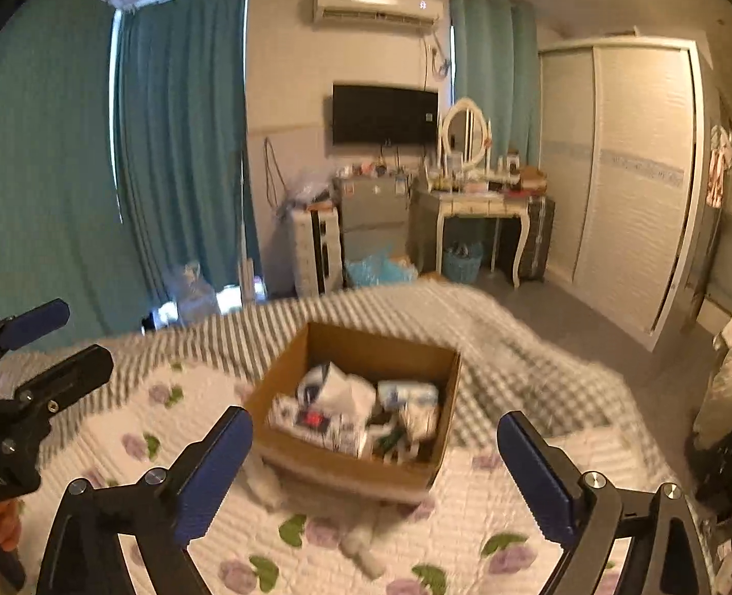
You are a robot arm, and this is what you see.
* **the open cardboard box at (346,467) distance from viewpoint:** 0.28 meters
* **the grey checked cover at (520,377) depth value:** 0.43 meters
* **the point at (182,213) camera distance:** 1.86 meters
